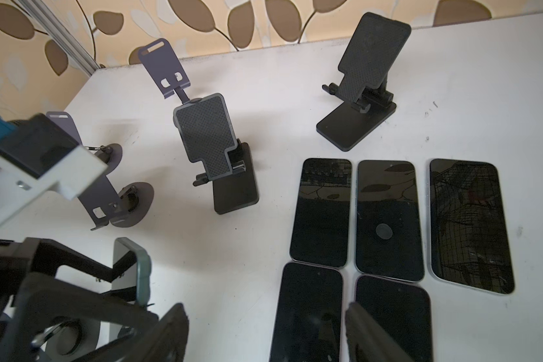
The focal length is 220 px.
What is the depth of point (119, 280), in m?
0.19
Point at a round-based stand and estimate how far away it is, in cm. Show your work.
Pixel: (135, 194)
Opposite edges: (127, 227), (139, 182)
Span in pixels = sqrt((139 - 127)^2 + (227 - 182)^2) = 47 px
Physical span ≈ 8.1 cm
Depth = focal length * physical span / span in pixels = 220 * 8.1 / 47 = 37.9 cm
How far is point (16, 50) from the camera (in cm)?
56.7
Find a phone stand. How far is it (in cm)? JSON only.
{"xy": [381, 34], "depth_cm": 26.7}
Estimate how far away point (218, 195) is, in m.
0.35
